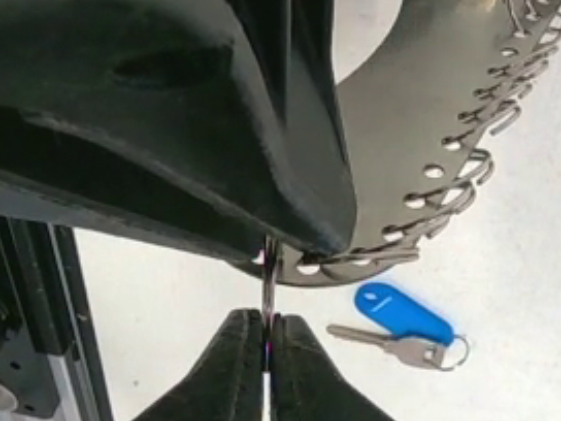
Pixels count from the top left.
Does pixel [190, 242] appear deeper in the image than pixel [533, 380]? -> no
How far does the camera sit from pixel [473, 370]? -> roughly 37 cm
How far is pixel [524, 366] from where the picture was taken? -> roughly 36 cm
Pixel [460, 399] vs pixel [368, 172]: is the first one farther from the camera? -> yes
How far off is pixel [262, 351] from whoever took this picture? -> roughly 12 cm
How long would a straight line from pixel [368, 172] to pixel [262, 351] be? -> roughly 5 cm
